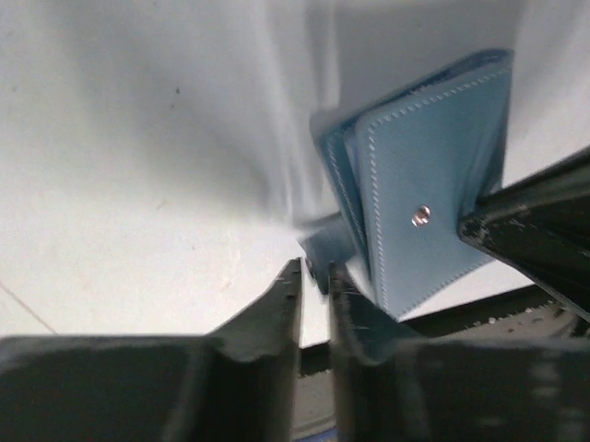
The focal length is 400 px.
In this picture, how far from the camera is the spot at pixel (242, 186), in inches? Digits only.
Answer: 5.8
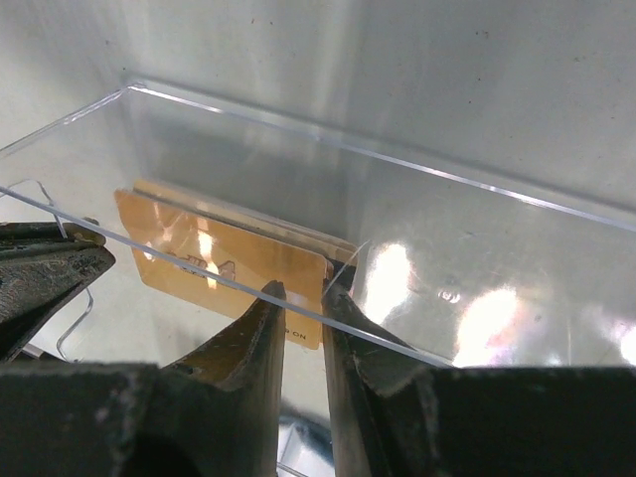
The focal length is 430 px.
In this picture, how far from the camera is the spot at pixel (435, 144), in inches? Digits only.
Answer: 4.7
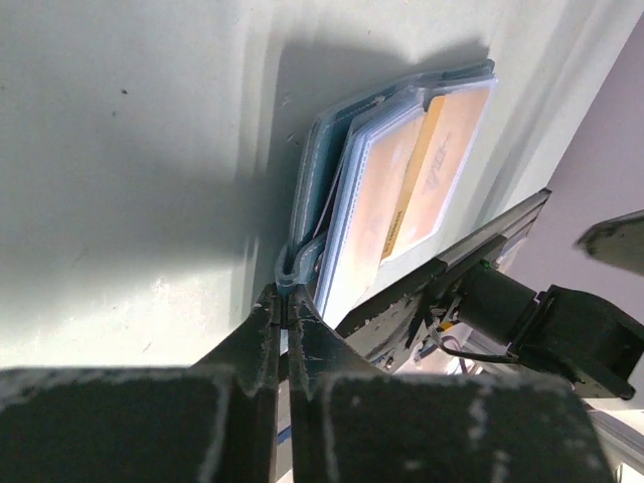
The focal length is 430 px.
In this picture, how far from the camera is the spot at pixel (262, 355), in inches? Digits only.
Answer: 3.4
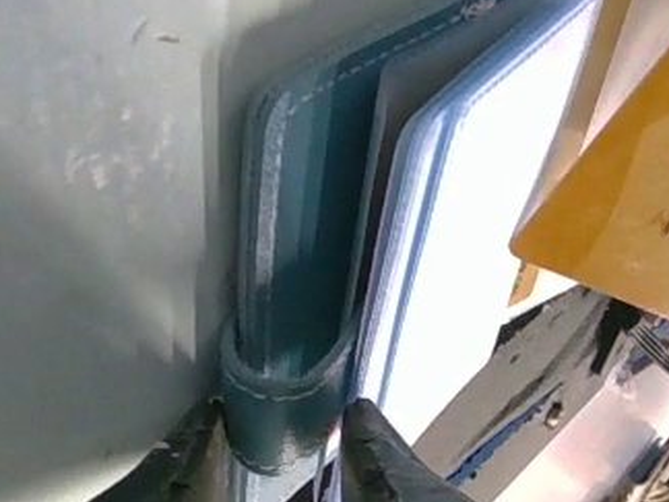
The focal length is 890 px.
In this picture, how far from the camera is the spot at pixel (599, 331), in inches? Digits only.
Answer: 13.7
